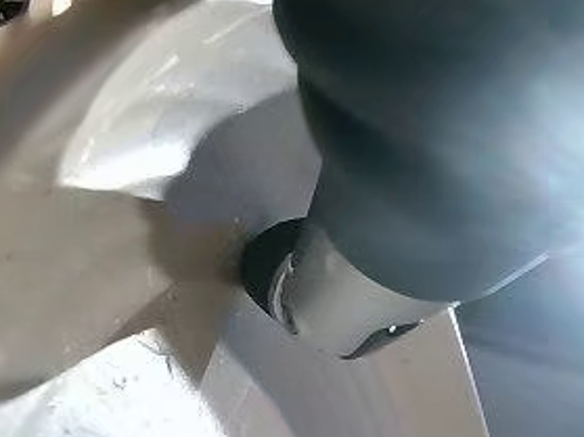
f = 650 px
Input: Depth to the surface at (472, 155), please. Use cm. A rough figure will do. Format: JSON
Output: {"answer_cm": 7}
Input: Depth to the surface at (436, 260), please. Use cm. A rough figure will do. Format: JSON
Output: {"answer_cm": 8}
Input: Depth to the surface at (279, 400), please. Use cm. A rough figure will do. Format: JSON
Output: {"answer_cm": 15}
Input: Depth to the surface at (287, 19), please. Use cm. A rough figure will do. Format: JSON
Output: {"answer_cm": 7}
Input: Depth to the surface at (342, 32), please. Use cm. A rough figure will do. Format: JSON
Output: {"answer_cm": 7}
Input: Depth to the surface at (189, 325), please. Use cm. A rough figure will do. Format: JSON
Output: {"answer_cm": 12}
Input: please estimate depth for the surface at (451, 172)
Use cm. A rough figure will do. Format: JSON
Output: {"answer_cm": 7}
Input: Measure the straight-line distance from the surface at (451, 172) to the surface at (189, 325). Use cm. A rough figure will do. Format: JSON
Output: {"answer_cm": 7}
